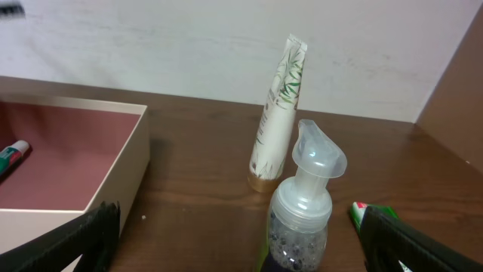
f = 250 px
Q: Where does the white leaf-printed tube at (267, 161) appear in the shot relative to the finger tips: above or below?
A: The white leaf-printed tube at (267, 161) appears above the finger tips in the shot.
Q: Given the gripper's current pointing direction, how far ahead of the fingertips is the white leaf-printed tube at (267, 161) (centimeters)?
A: Something like 21.1 cm.
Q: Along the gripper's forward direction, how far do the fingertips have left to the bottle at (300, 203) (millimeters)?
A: 60 mm from the fingertips.
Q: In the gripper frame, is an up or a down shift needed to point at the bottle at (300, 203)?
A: For pointing at the bottle at (300, 203), the required vertical shift in the gripper's own frame is down.
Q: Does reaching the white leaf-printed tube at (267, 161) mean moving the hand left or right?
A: I'm going with right.
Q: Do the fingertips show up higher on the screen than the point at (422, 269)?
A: Yes.
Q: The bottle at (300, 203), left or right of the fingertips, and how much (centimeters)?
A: 4.1 cm to the right, roughly.
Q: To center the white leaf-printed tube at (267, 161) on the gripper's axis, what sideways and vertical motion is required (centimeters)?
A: Move 3.6 cm to the right and 9.6 cm down.
